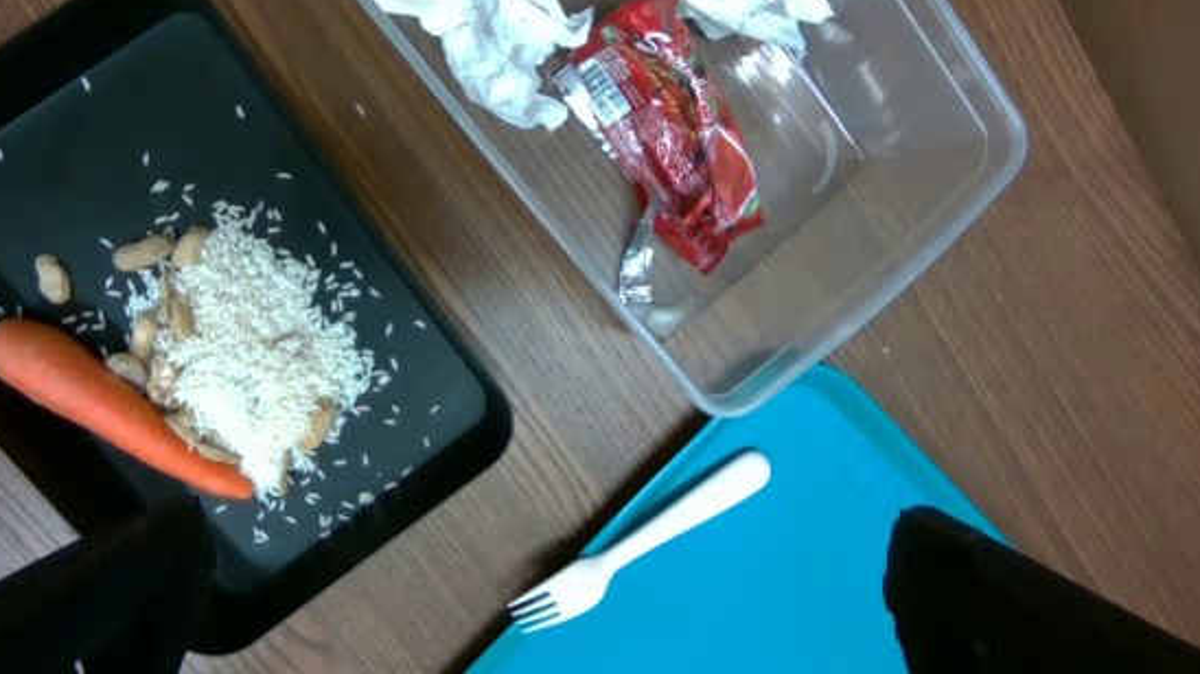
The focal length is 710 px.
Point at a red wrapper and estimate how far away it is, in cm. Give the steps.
Location: (640, 90)
Edges: (604, 20), (744, 230)
Size in the image = sqrt((744 - 604)^2 + (230 - 20)^2) = 252 px
Physical size: about 12.2 cm
Distance from the camera = focal length * physical size / size in the image = 710 * 12.2 / 252 = 34.4 cm
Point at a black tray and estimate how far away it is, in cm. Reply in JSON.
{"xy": [123, 101], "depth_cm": 33.0}
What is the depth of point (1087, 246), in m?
0.424
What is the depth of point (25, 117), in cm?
32.4
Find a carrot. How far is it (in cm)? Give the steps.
Location: (40, 364)
Edges: (103, 439), (134, 392)
Size in the image = sqrt((134 - 103)^2 + (439 - 392)^2) = 56 px
Physical size: about 2.4 cm
Distance from the camera = focal length * physical size / size in the image = 710 * 2.4 / 56 = 30.4 cm
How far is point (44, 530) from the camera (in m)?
0.345
